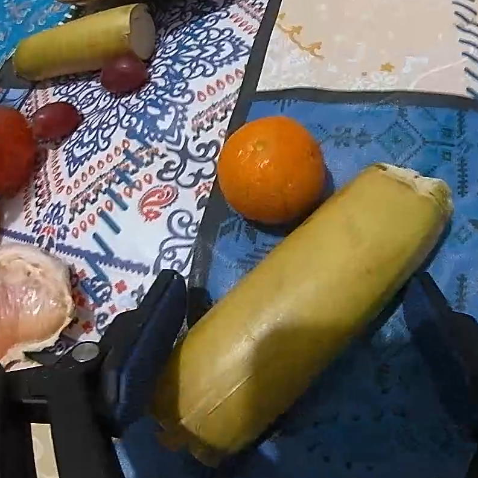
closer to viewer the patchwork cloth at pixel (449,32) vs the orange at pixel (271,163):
the orange
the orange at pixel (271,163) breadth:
3.6 cm
